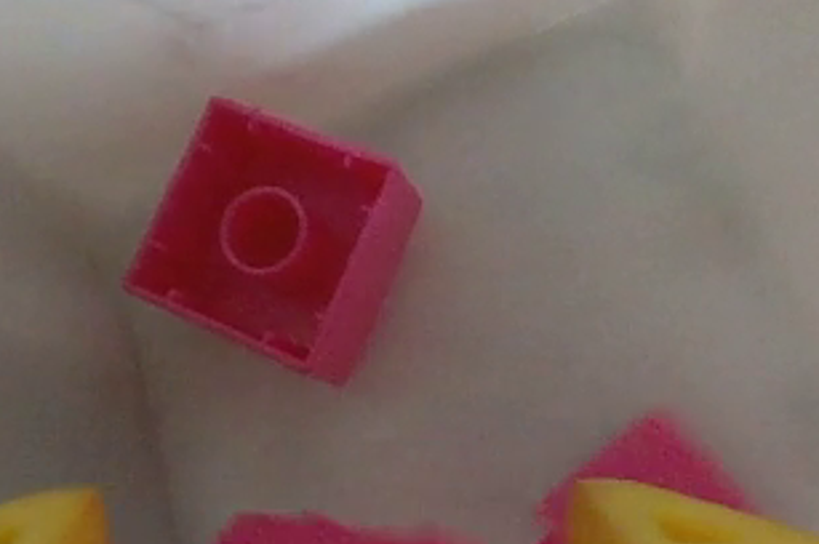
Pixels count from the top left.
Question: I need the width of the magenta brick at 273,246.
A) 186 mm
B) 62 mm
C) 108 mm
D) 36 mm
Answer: D) 36 mm

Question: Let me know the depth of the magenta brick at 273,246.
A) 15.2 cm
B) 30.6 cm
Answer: A) 15.2 cm

